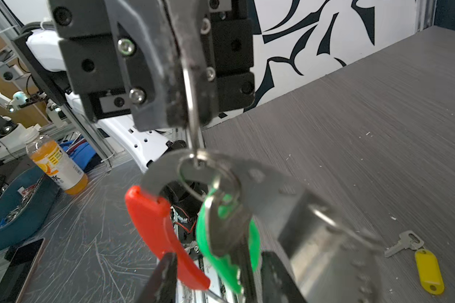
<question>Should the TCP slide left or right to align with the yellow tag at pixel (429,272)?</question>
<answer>Measured against the claw, the yellow tag at pixel (429,272) lies right.</answer>
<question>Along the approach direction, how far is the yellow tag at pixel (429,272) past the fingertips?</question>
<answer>The axial distance from the jaws to the yellow tag at pixel (429,272) is 12.8 centimetres.</answer>
